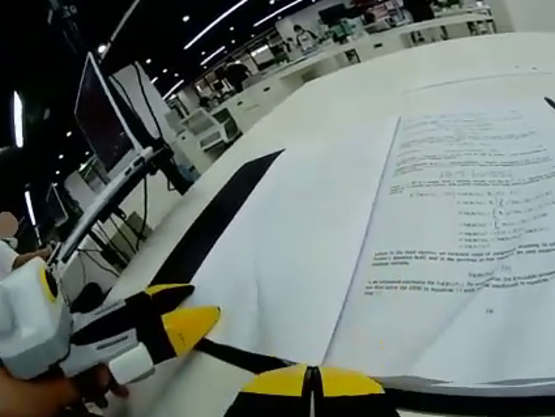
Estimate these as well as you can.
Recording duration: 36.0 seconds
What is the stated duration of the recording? The stated duration of the recording is 36.0 seconds.
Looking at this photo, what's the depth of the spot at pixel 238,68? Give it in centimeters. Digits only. 461.7
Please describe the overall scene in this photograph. An open book or document lies on a pale table, with a blank page on the left and a page of printed text and equations on the right. Gripper parts with yellow and black tips are visible at the left and along the bottom edge. Behind the table is a large indoor workspace with a dark ceiling, bright strip lights, a monitor and further desks.
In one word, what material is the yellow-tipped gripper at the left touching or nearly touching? Paper
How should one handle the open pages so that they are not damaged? Lift each page gently by its outer edge and turn it slowly to avoid creasing or tearing the paper.
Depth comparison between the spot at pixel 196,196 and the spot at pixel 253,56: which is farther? spot at pixel 253,56
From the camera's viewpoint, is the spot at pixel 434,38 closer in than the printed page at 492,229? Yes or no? no
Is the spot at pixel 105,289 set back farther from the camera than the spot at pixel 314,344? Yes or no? yes
